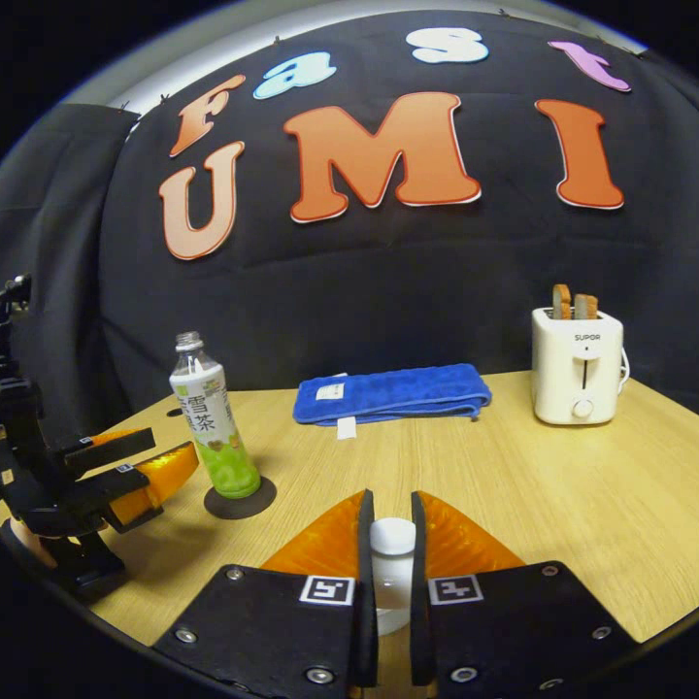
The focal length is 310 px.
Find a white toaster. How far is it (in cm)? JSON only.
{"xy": [582, 367], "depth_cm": 37.5}
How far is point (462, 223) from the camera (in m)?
0.56
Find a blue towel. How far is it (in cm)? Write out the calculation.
Pixel: (435, 389)
Edge pixels: (296, 399), (487, 389)
Size in the image = sqrt((487 - 296)**2 + (399 - 389)**2) = 191 px
Real size ~ 38.3 cm
Distance = focal length * real size / size in the image = 310 * 38.3 / 191 = 62.2 cm
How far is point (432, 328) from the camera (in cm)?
65.2
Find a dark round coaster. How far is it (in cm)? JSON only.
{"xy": [227, 508], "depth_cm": 29.8}
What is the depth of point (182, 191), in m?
0.58
